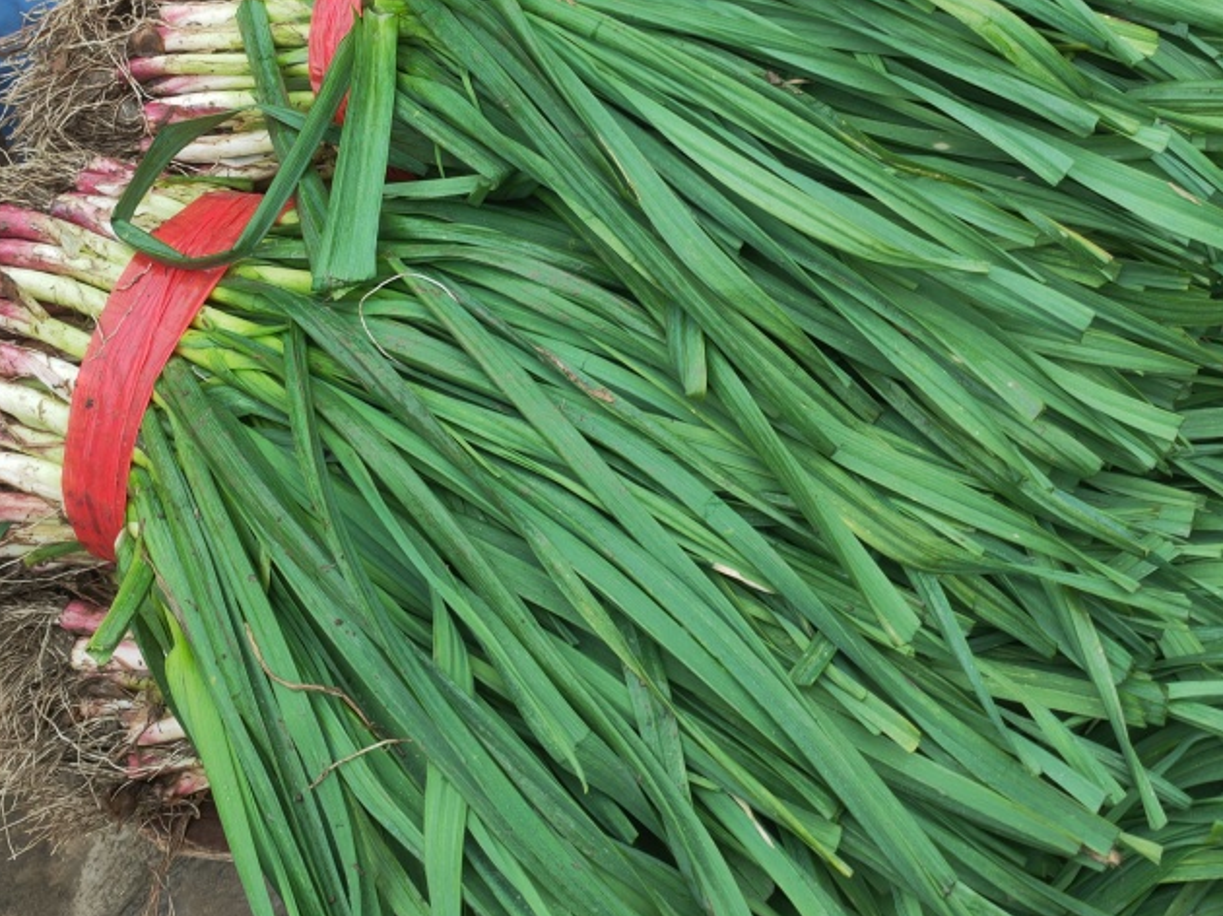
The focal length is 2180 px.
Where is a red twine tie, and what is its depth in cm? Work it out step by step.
Location: (138, 361)
Endpoints: (72, 528), (208, 193)
Size in the image = √((208 - 72)² + (528 - 193)²) = 362 px
Actual size ≈ 14.7 cm
Distance from the camera = focal length · actual size / size in the image = 2180 · 14.7 / 362 = 88.5 cm
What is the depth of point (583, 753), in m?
0.81
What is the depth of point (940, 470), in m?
0.83
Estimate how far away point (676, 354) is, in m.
0.84
